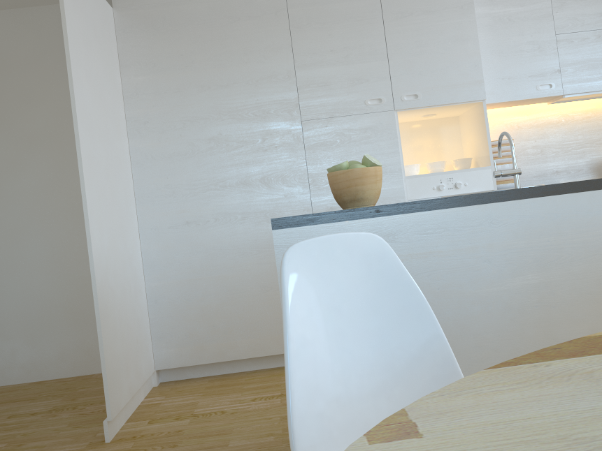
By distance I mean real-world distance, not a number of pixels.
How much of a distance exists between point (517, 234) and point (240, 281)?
83.8 inches

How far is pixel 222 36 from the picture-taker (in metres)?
3.90

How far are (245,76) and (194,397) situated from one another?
6.47 feet

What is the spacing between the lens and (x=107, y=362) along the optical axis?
298cm

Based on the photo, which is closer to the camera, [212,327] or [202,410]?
[202,410]

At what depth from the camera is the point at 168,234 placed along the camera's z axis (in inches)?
154

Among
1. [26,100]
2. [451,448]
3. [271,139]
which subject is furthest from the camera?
[26,100]

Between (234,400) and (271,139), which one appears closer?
(234,400)

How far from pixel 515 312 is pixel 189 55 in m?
2.66

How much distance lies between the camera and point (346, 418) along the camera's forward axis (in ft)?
3.79

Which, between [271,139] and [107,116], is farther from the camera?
[271,139]

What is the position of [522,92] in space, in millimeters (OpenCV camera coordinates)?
(1503, -903, 4153)

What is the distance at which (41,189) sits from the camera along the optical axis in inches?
177

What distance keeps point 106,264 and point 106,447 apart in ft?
2.85

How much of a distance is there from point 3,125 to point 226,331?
7.39ft

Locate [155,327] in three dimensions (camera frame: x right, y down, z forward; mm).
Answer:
(-911, 640, 3911)

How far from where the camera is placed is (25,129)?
447 centimetres

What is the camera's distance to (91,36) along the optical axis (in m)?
3.32

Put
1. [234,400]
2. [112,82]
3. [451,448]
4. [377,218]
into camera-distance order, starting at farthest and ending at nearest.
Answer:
[112,82] → [234,400] → [377,218] → [451,448]

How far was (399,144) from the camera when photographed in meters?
3.96

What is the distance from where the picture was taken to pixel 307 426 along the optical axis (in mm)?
1095

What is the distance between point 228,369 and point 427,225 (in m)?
2.28

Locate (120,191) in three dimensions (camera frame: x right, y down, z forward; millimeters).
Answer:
(-1040, -196, 3571)
